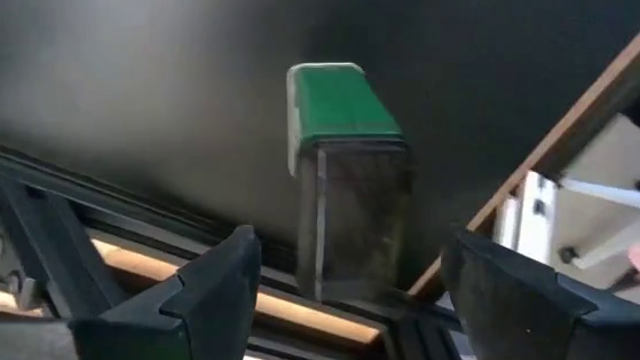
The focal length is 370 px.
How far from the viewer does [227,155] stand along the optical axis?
7.50 inches

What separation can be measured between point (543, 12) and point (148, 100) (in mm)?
184

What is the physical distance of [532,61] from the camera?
0.182 m

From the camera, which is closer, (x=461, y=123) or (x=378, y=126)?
(x=378, y=126)

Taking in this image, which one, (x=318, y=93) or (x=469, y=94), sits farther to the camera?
(x=469, y=94)

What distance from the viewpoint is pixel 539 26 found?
172 mm

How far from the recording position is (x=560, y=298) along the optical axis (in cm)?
6.4

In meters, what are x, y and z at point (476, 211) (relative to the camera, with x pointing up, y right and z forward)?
(-0.020, 0.098, 0.232)

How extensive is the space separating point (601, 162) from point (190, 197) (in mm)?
235

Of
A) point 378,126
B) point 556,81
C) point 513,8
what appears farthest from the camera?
point 556,81

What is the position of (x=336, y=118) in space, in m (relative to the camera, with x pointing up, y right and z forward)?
(0.017, 0.004, 0.104)

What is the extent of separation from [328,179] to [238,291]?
1.35 inches

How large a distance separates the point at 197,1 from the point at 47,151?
10.7cm

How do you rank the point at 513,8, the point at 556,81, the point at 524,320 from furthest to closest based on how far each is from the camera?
the point at 556,81
the point at 513,8
the point at 524,320

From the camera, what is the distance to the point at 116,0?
145 mm

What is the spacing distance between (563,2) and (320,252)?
0.529 ft

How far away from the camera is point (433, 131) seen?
0.639ft

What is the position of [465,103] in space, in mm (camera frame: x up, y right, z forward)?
(38, 73, 187)

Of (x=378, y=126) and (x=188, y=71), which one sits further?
(x=188, y=71)

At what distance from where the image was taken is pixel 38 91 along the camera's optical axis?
0.530 feet

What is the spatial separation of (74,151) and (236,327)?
149mm

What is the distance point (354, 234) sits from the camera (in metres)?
0.103

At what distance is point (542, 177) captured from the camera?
216 millimetres
